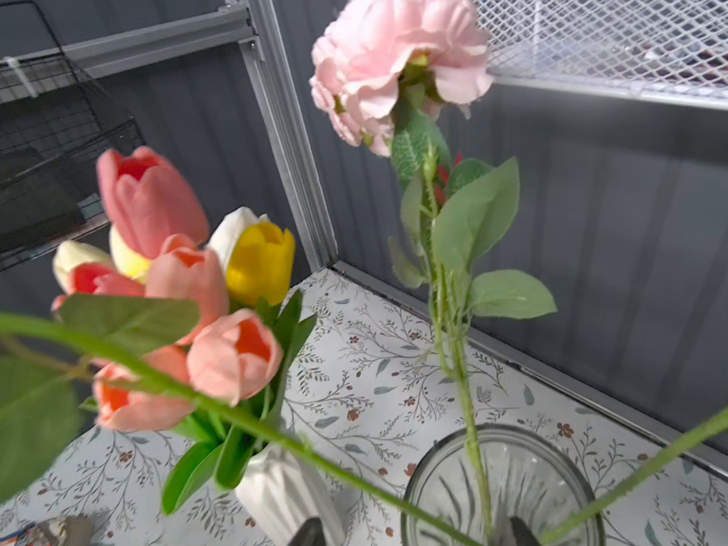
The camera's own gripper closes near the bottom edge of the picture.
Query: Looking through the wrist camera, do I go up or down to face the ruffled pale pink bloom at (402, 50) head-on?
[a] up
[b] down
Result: [a] up
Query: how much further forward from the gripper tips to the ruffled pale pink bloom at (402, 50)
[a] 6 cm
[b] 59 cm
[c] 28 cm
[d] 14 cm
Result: [d] 14 cm
